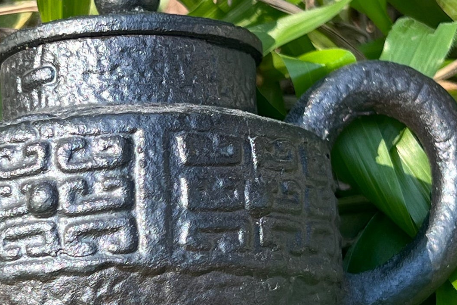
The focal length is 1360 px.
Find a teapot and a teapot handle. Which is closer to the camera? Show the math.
Teapot: at (147, 243), depth: about 22.1 cm
Teapot handle: at (445, 181), depth: about 24.5 cm
Compare the depths: 22.1 < 24.5
Closer to the camera: teapot
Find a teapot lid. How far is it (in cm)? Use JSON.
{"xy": [128, 19], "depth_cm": 23.7}
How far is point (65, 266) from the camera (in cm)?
22.1
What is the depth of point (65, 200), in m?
0.22
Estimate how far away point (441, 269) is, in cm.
24.3
